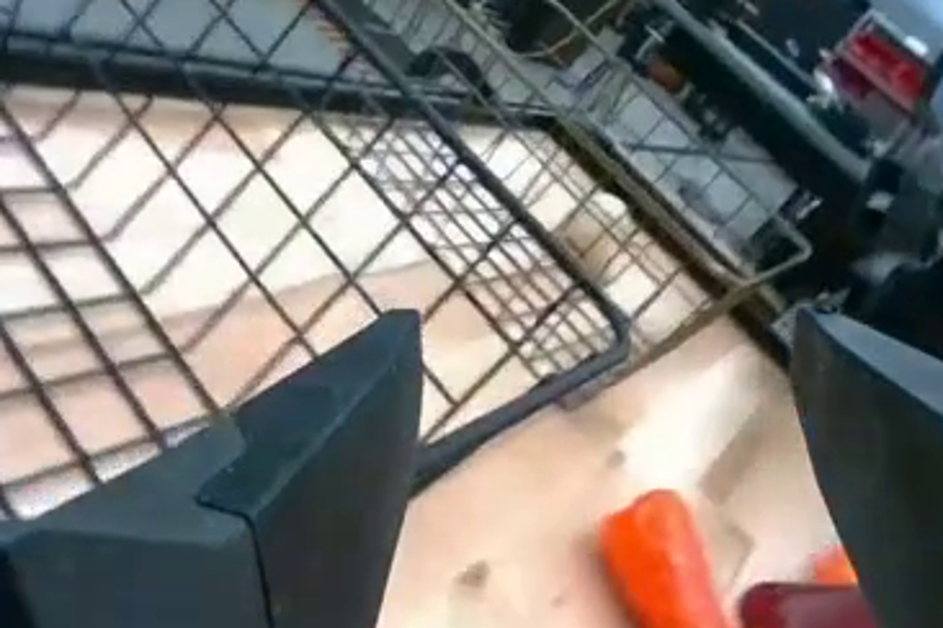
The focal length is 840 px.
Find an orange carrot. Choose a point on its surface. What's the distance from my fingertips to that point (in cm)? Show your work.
Where the fingertips would meet: pixel (612, 344), depth ≈ 11.0 cm
Orange carrot: pixel (645, 536), depth ≈ 34.6 cm
Ahead = object depth − fingertip depth = 34.6 − 11.0 = 23.6 cm
Right of the fingertips ≈ 3.6 cm
Down from the fingertips ≈ 12.2 cm
Total distance = √(ahead² + right² + down²) = √(23.6² + 3.6² + 12.2²) = 26.8 cm
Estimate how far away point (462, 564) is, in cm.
31.2
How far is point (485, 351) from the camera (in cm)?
43.8
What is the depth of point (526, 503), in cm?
36.3
